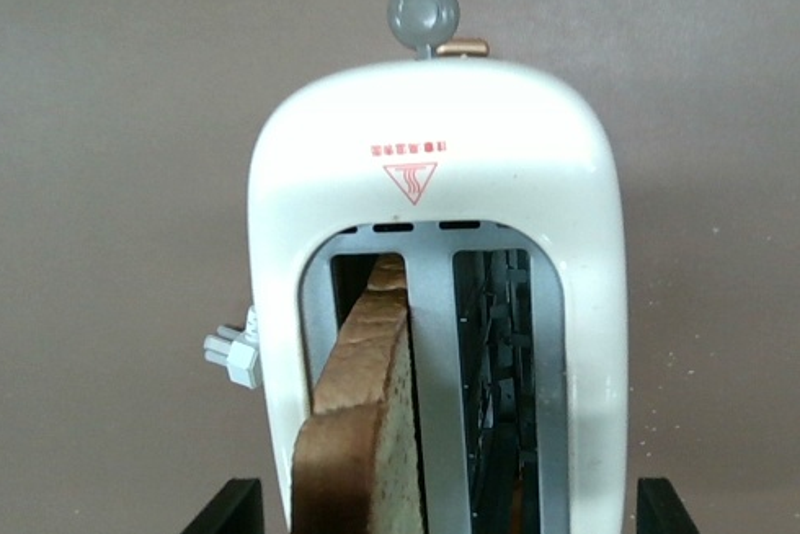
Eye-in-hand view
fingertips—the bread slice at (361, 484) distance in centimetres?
2.5 cm
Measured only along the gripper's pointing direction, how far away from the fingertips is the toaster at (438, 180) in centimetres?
4.1 cm
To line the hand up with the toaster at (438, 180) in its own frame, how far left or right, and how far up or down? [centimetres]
0.7 cm left, 8.1 cm up
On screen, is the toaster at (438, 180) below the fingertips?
no
